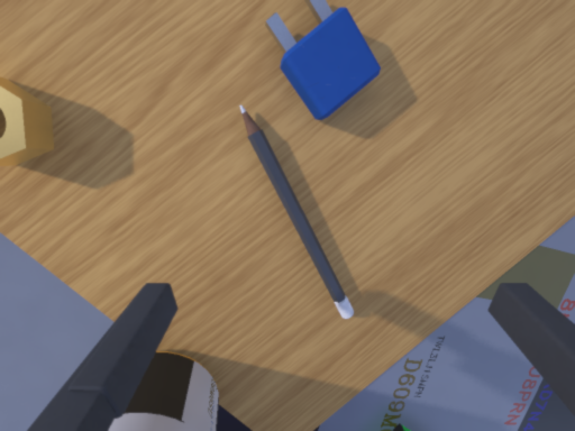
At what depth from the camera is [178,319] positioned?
150mm

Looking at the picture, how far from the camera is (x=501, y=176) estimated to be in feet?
0.556

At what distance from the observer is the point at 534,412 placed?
23.2 cm

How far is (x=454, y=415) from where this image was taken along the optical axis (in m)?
0.214

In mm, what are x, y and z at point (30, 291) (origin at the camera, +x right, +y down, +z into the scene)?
(-133, 39, 134)

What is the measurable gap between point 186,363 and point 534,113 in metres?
0.260

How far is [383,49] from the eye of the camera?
0.453 ft

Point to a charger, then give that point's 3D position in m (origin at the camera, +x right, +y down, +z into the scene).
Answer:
[325, 58], at (0.017, -0.072, 0.119)

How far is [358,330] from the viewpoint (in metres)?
0.175

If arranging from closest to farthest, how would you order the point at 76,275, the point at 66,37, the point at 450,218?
1. the point at 66,37
2. the point at 76,275
3. the point at 450,218

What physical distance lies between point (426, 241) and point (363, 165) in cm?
6.9

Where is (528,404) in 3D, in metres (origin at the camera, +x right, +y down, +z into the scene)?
(0.213, 0.167, 0.228)

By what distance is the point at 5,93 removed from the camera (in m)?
0.099

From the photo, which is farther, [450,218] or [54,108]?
[450,218]

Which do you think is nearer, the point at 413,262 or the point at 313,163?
the point at 313,163

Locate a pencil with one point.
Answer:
(295, 213)

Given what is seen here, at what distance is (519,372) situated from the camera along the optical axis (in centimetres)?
21.7

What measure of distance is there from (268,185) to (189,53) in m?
0.073

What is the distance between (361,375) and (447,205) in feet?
0.432
